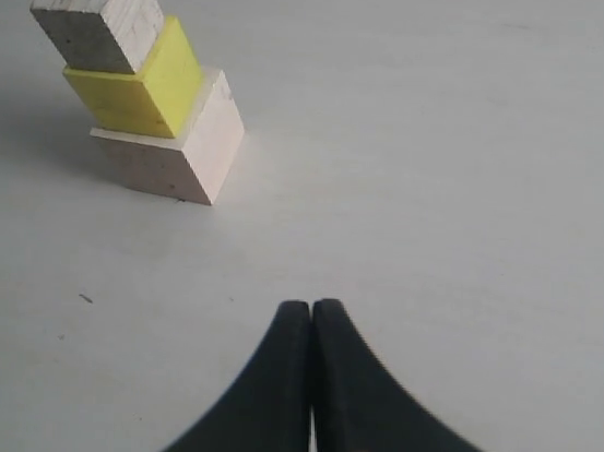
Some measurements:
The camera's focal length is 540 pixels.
From the spot at pixel (576,163), how far is the spot at pixel (260,230) in cm? Roughly is fine. Answer in JSON.

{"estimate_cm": 25}

Please report the distance between the lens and the spot at pixel (494,113). Give it in cm. Roughly is fine. Answer in JSON.

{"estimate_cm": 45}

dist the spot at pixel (199,166) to the spot at pixel (72,135) in cm? Roughly is fine. Answer in JSON.

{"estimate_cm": 18}

